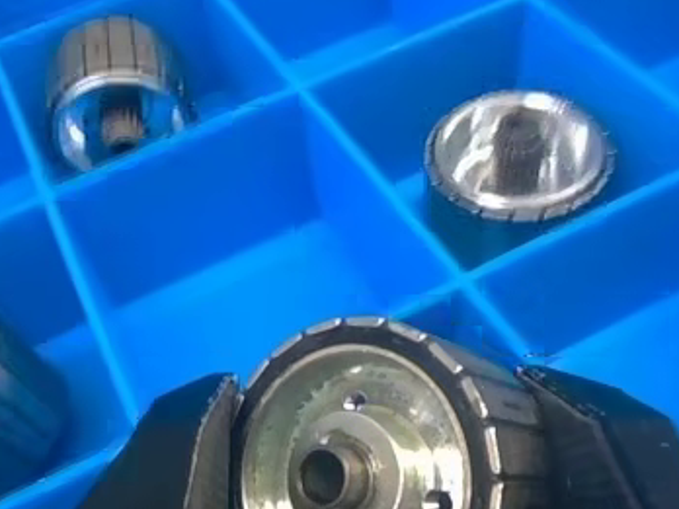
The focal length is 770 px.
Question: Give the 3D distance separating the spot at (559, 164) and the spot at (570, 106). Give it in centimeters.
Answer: Just about 1.4 cm.

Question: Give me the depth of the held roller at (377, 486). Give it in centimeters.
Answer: Approximately 8.8 cm.

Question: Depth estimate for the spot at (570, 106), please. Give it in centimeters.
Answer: I'd estimate 15.3 cm.

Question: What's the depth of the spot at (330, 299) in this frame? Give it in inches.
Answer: Its depth is about 6.2 in.

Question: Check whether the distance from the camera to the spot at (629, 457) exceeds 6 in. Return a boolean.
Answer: false

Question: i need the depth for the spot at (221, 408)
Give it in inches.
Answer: Roughly 3.8 in from the viewpoint.

